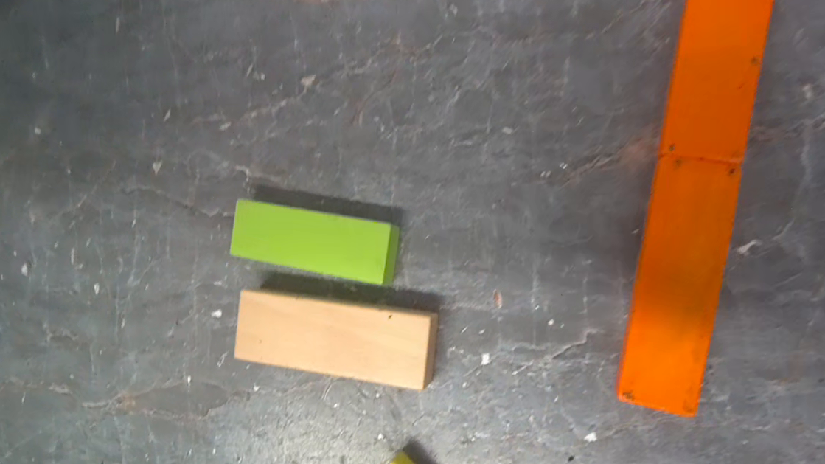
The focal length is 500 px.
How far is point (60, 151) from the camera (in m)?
0.263
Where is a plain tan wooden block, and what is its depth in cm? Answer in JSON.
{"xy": [301, 333], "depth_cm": 22.0}
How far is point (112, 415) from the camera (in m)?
0.257
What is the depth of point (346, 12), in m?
0.233
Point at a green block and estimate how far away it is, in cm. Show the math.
Pixel: (341, 247)
Edge pixels: (233, 228), (396, 256)
Apparent size = √((396 - 233)² + (256 - 228)²) = 165 px
Physical size ≈ 7.8 cm
Depth = focal length × physical size / apparent size = 500 × 7.8 / 165 = 23.6 cm
